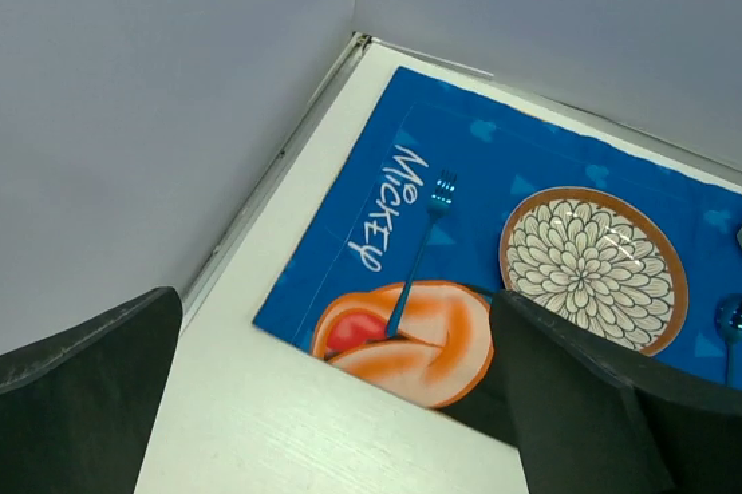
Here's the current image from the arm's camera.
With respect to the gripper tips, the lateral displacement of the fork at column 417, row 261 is 72 mm right.
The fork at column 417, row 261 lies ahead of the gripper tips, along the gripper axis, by 260 mm.
